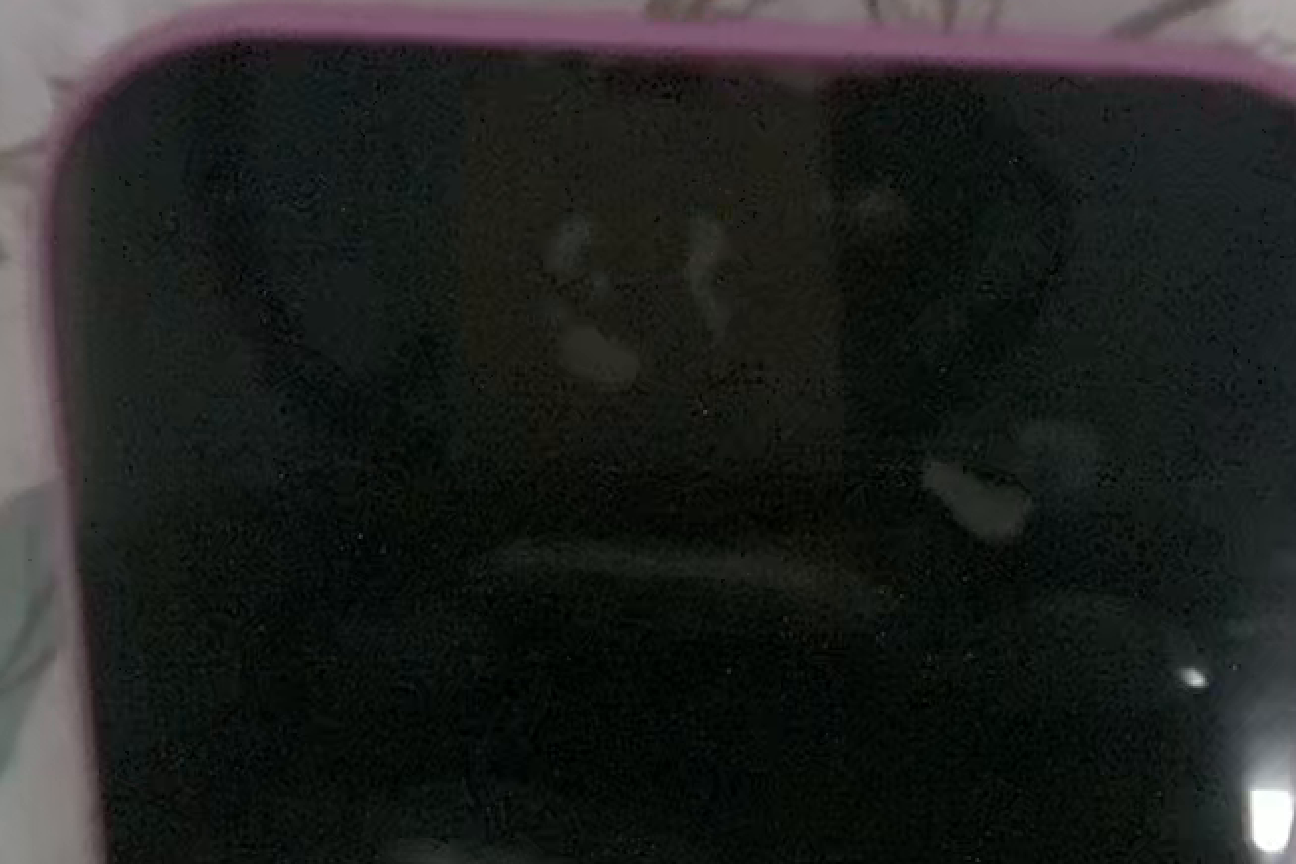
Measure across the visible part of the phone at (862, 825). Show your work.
Physical size ≈ 6.9 cm
Opposite edges: (98, 825), (1295, 825)
Size in pixels = 1295 − 98 = 1197 px
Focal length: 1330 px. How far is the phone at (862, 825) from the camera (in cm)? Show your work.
Depth = focal length × physical size / size in pixels = 1330 × 6.9 / 1197 = 7.7 cm
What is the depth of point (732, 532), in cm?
7.2
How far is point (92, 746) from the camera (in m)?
0.075
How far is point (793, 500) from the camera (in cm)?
7.1
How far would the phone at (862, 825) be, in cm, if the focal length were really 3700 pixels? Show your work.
Depth = focal length × physical size / size in pixels = 3700 × 6.9 / 1197 = 21.3 cm
